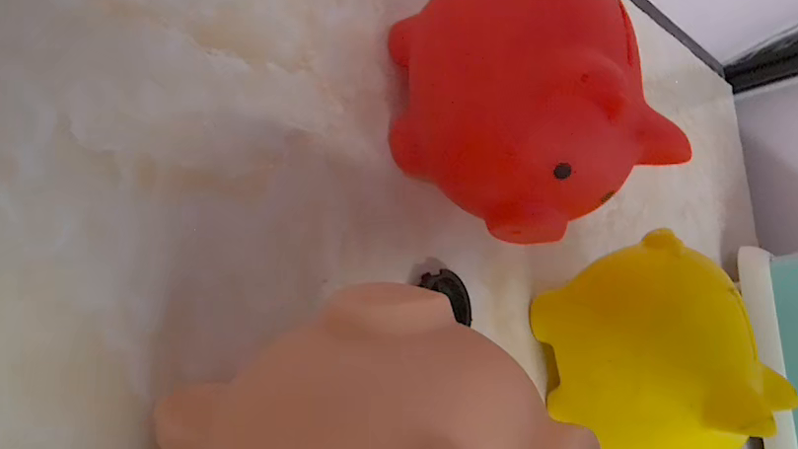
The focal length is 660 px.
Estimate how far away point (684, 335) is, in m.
0.318
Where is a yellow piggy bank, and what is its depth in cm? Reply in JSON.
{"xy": [667, 384], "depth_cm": 31.5}
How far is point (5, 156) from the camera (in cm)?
18.0
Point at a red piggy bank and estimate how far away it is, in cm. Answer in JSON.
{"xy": [529, 124], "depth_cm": 25.2}
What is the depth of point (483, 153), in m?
0.262
